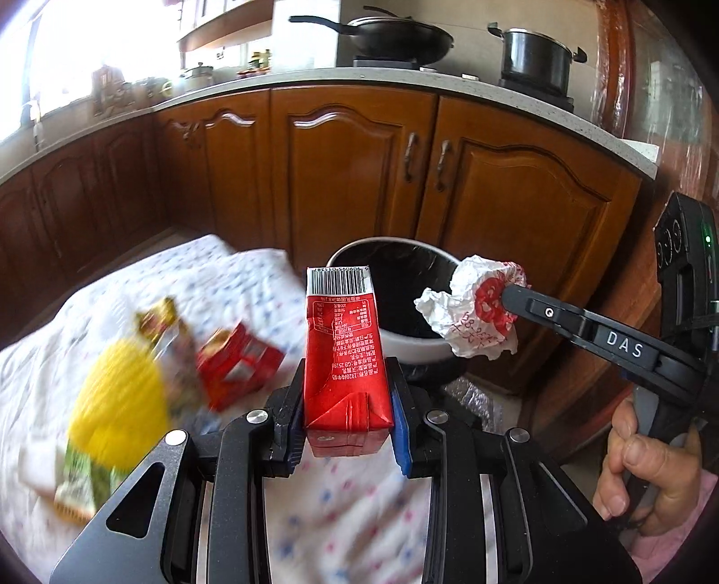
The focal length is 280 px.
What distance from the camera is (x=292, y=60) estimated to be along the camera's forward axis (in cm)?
75.9

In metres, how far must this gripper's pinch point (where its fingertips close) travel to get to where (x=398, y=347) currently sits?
0.128

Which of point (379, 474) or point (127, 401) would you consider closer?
point (127, 401)

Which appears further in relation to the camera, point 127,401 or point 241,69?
point 241,69

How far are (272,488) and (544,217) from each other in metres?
0.591

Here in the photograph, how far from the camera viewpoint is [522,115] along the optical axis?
0.342m

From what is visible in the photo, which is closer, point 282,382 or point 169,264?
point 282,382

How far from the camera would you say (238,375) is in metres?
0.194

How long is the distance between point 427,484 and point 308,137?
714 mm

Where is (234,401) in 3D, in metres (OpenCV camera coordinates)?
(-0.096, 0.091, 0.213)

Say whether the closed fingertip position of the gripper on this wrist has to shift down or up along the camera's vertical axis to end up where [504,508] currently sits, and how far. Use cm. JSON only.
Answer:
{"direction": "down", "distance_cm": 2.0}

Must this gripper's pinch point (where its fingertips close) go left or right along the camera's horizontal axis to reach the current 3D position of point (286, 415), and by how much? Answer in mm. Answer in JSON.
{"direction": "left", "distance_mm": 18}

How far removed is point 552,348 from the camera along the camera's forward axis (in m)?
0.545

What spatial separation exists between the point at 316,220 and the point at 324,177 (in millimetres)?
134

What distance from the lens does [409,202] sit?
57.3 centimetres

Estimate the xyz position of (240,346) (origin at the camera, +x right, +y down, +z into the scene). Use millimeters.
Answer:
(-89, 43, 220)

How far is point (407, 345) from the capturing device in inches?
9.66

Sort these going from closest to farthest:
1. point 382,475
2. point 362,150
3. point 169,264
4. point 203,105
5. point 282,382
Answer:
point 382,475 < point 282,382 < point 169,264 < point 362,150 < point 203,105

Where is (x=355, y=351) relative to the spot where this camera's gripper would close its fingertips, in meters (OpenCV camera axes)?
(0.004, -0.014, -0.032)

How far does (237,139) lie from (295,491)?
35.99 inches

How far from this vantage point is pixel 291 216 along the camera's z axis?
795 millimetres

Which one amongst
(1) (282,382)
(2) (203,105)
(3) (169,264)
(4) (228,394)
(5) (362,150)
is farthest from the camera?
(2) (203,105)

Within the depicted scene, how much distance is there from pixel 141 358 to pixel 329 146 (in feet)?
2.025

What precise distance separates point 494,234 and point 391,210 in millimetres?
239

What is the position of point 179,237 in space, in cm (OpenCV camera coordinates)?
(-93.1, -32.2, 132.5)

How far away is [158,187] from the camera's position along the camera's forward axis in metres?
1.149

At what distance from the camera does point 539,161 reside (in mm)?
374
